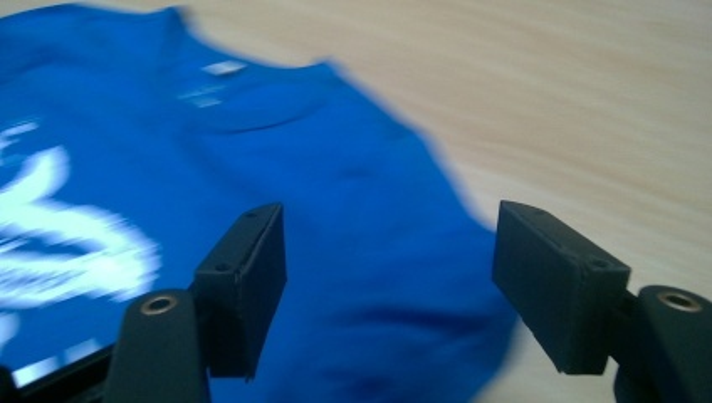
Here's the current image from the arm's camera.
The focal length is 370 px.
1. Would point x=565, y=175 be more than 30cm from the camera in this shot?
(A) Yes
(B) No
(B)
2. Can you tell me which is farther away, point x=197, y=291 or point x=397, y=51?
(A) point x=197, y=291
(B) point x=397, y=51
(B)
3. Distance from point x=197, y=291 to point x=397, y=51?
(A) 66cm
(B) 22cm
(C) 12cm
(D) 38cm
(B)
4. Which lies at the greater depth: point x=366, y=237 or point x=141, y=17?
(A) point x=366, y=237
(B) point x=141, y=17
(B)
